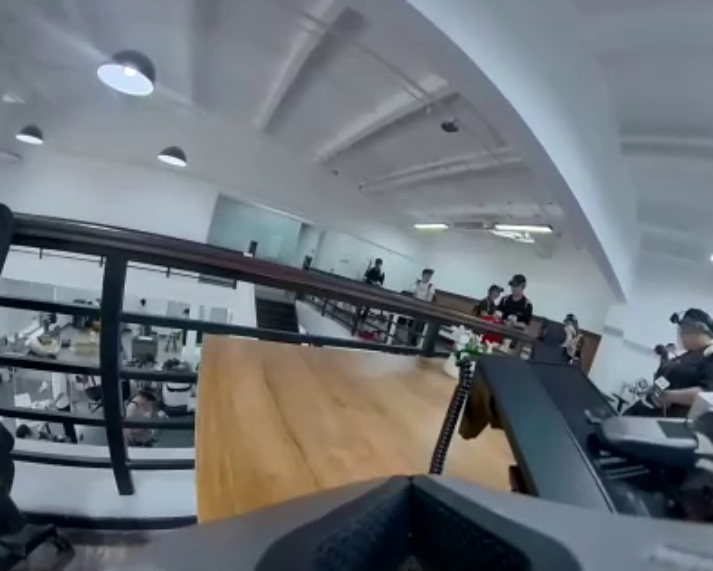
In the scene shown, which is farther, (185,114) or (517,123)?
(185,114)

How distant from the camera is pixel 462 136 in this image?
12.096 feet

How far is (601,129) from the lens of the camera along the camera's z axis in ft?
5.97

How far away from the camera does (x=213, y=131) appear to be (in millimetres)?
5208

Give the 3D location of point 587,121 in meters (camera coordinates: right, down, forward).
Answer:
(1.785, -1.434, 1.657)

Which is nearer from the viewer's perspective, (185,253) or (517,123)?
(185,253)

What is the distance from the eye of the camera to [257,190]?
6.00m

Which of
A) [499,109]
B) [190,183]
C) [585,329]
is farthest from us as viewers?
[190,183]

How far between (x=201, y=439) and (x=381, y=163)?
19.155 feet

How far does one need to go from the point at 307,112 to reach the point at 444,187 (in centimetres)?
288.4

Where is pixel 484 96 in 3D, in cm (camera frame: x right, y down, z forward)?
(58.1, -94.5, 114.8)

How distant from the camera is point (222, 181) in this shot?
18.403 feet

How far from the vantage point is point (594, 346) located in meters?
3.79

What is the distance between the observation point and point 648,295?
324.8 centimetres

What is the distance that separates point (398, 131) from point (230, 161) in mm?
3563

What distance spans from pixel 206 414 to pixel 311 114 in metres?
5.34

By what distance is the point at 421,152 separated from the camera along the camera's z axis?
457.4cm

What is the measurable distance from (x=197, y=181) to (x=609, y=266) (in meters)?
7.32

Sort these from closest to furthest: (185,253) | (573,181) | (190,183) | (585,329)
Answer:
(185,253) < (573,181) < (585,329) < (190,183)

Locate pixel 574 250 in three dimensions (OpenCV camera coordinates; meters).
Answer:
(4.222, -0.863, 4.428)

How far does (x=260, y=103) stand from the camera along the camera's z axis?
458.6 cm

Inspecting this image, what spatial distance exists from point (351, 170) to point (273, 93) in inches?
98.50

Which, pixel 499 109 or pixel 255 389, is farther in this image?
pixel 499 109
